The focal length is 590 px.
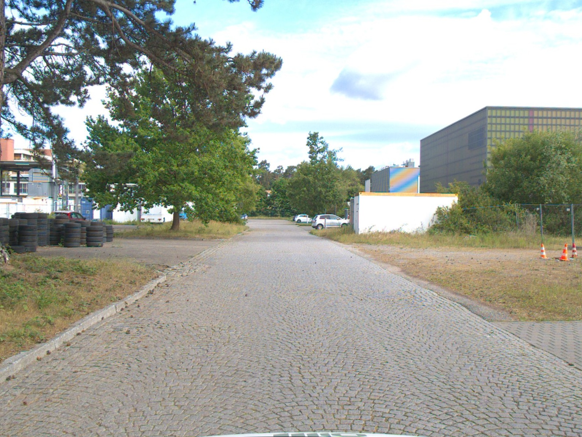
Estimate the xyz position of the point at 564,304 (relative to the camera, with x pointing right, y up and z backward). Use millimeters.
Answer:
(4978, -1484, -10715)

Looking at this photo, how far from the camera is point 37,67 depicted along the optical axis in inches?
648

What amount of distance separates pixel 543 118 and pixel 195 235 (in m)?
32.6

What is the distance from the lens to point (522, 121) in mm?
50517

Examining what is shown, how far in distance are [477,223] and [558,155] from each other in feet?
19.3

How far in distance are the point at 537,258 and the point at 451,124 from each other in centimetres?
4217

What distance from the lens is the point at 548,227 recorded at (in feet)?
118

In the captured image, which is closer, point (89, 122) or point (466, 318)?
point (466, 318)

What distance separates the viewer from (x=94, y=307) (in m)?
8.89

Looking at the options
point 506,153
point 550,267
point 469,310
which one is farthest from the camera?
point 506,153

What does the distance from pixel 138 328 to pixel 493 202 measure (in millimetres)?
32152

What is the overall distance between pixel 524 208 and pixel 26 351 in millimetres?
31534

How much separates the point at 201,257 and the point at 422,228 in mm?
18794

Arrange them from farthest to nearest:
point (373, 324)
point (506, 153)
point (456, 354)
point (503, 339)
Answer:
1. point (506, 153)
2. point (373, 324)
3. point (503, 339)
4. point (456, 354)

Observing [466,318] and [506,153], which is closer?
[466,318]

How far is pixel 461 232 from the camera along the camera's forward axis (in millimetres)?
34859

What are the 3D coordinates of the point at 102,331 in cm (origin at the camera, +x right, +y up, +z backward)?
(-251, -144, -781)

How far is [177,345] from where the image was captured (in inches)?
273

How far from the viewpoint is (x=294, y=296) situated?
36.2 feet

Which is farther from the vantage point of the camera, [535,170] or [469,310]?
[535,170]

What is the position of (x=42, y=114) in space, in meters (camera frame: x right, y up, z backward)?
(-7.06, 2.81, -16.61)

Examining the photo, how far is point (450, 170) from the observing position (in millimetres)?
60553

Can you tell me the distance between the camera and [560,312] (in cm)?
988
